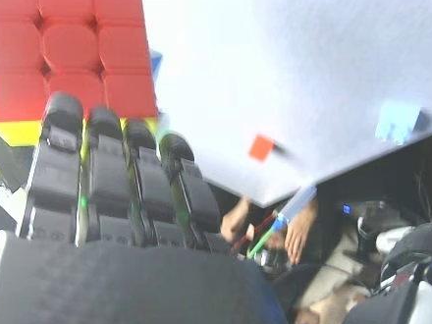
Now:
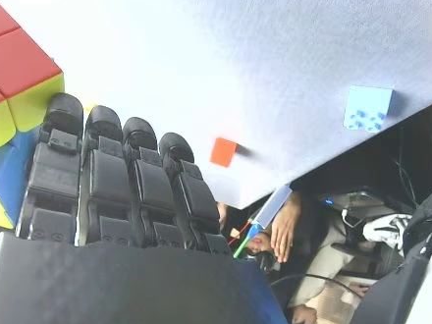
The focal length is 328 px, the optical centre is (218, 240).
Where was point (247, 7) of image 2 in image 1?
[309, 28]
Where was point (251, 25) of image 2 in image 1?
[309, 42]
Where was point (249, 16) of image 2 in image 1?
[309, 35]
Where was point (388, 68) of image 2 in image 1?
[419, 90]
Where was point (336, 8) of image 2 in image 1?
[383, 38]
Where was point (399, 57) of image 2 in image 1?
[430, 82]
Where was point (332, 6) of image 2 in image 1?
[380, 36]
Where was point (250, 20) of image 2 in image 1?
[309, 38]
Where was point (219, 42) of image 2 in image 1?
[278, 53]
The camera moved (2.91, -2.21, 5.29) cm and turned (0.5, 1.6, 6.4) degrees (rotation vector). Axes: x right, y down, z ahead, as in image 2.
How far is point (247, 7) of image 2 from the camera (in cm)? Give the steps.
Match in image 1: (309, 28)
Lens distortion: too large to triangulate
Depth ≈ 23.1 cm
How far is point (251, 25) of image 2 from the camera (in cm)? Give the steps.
Match in image 1: (309, 42)
Lens distortion: small
Without the rotation = (309, 42) rotated by (-0.5, -1.6, -6.4) degrees = (277, 39)
Disparity in x = 277 - 251 = 26 px
Pixels from centre = 277 - 218 = 59 px
Depth = (focal length * move right - pixels from centre * move ahead) / disparity = (328 * 2.91 - 59 * 5.29) / 26 = (954.48 - 312.11) / 26 = 642.37 / 26 = 24.7 cm
